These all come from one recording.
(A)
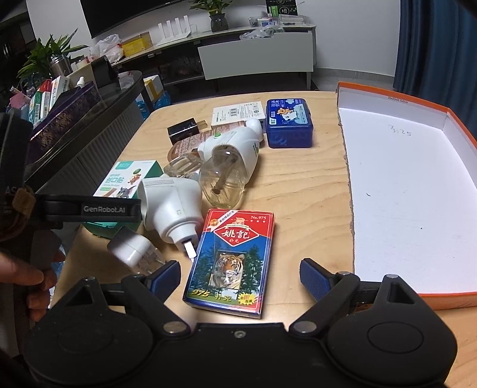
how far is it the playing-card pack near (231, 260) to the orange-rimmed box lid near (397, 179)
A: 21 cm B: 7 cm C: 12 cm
A: 21 cm
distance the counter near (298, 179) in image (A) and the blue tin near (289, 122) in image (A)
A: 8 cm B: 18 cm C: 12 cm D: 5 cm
A: 8 cm
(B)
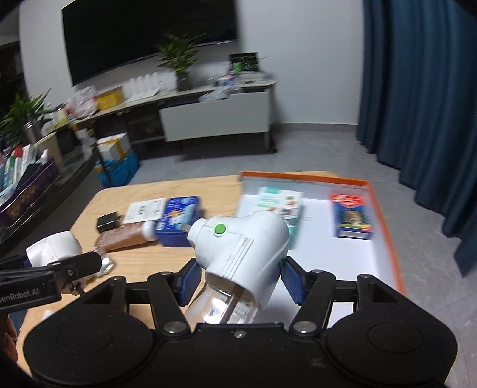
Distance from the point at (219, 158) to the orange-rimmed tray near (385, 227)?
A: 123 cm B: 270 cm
A: 123 cm
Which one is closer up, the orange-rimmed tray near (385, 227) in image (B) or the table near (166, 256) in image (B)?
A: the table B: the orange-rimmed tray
B: the orange-rimmed tray
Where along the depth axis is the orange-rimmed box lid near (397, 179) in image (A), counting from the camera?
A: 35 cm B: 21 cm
B: 21 cm
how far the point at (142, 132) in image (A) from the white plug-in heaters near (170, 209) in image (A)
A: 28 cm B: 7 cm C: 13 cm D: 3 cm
A: 28 cm
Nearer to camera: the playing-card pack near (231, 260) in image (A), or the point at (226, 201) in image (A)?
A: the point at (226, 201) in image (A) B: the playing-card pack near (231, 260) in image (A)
B: the playing-card pack near (231, 260) in image (A)
